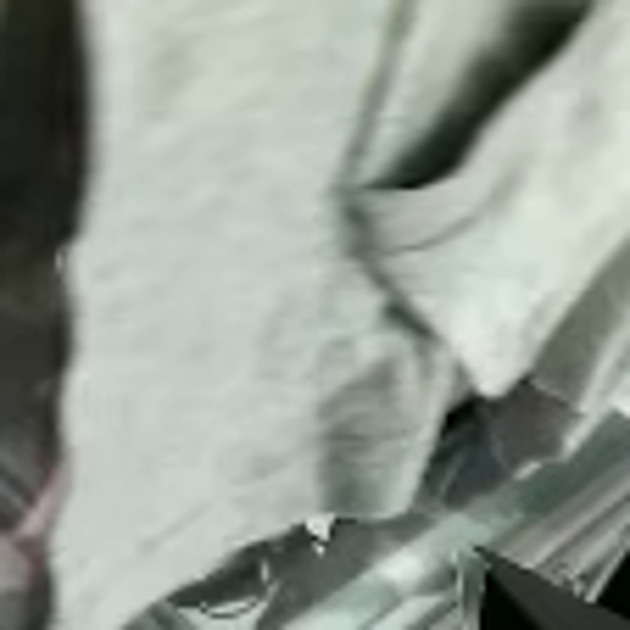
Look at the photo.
Point x=25, y=80 appears at a camera distance of 21.3 cm.
Point x=25, y=80 and point x=36, y=58 sit about 0.4 cm from each other.
Point x=52, y=125 sits 22.4 cm from the camera.
Seen from the camera, point x=41, y=610 lies at a depth of 30.3 cm.
